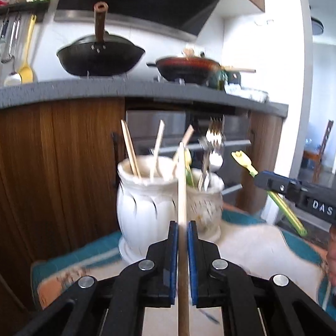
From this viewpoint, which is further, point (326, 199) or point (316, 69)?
point (316, 69)

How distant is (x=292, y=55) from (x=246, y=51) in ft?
1.204

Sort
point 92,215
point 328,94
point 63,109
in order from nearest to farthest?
point 63,109
point 92,215
point 328,94

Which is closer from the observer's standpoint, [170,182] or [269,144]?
[170,182]

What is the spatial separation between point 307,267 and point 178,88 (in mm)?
533

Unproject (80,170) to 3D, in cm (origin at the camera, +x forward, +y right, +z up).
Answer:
(45.1, -22.1, -0.3)

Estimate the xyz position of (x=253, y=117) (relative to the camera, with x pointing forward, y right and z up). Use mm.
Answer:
(837, 403, 250)

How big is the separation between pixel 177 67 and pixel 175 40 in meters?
0.471

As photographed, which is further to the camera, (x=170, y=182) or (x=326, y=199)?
(x=170, y=182)

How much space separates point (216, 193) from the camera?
0.275 meters

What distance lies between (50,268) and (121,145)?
34.9 cm

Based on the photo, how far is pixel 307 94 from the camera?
38.33 inches

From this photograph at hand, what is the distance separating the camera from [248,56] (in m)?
1.158

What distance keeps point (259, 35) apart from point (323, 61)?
2.761m

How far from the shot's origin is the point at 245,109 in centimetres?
82.3

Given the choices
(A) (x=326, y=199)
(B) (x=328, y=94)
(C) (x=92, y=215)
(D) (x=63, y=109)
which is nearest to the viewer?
(A) (x=326, y=199)

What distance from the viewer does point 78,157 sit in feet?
1.445

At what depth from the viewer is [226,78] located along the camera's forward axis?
1120 millimetres

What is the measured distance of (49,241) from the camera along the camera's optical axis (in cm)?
43.9

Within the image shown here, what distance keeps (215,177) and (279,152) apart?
1.052 meters

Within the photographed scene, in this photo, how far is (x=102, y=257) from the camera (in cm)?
27.4

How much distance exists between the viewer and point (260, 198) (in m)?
1.174

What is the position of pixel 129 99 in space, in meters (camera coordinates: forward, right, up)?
(0.514, -0.110, 0.192)
